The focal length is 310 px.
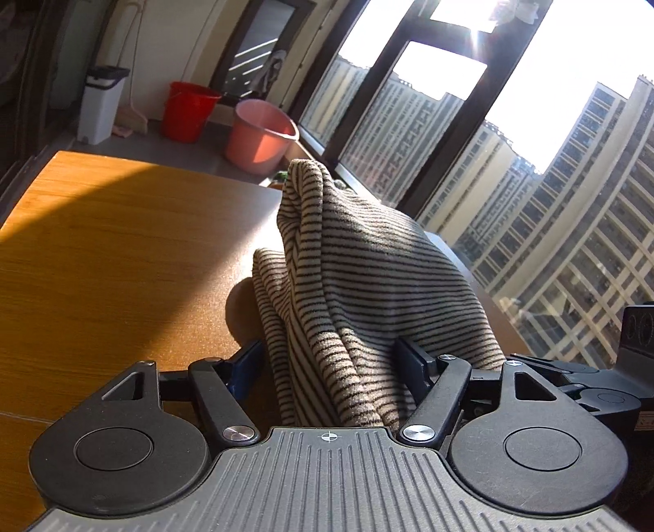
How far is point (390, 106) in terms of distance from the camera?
1.437m

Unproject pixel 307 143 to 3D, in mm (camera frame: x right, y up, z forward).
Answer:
(-130, 831, 1896)

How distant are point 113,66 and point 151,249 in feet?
5.607

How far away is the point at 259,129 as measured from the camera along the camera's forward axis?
1.522 metres

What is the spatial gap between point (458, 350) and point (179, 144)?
73.62 inches

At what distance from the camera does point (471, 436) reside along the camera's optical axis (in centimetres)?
5.7

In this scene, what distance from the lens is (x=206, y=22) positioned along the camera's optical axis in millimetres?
1351

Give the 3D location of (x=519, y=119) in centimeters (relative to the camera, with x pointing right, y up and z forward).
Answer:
(74.3, 58.2, 90.2)

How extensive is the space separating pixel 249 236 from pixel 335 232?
0.138 metres

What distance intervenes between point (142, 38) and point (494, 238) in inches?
86.14

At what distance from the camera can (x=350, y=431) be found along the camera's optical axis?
63 mm

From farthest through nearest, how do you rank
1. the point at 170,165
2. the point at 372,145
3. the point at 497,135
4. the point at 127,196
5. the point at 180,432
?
the point at 372,145 → the point at 170,165 → the point at 497,135 → the point at 127,196 → the point at 180,432

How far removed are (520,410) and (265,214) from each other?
283 mm

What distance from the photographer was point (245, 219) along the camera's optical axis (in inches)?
10.98

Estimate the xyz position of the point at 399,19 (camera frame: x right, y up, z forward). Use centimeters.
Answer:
(43.5, 150.4, 133.8)

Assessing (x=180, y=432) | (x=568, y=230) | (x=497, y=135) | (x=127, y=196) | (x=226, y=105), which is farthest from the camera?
(x=226, y=105)

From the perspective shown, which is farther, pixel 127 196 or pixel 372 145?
pixel 372 145

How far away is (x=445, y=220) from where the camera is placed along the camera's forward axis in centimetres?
119.2

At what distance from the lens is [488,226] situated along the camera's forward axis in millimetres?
1037

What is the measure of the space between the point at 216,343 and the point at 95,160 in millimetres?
238

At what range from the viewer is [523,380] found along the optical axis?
0.079 m

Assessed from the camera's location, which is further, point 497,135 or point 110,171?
point 497,135

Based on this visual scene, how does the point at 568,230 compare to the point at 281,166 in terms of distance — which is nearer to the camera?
the point at 568,230
